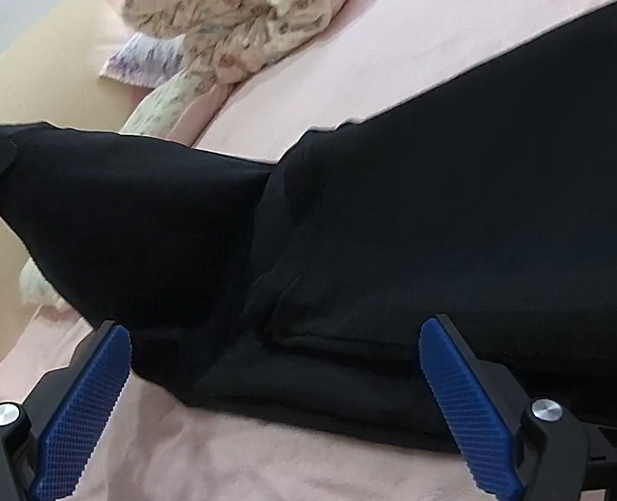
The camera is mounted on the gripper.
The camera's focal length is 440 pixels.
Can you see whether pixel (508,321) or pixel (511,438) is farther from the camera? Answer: Pixel (508,321).
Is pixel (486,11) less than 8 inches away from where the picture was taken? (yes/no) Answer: No.
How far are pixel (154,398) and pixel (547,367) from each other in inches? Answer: Around 11.5 inches.
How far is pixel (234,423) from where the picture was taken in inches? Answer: Around 9.3 inches.
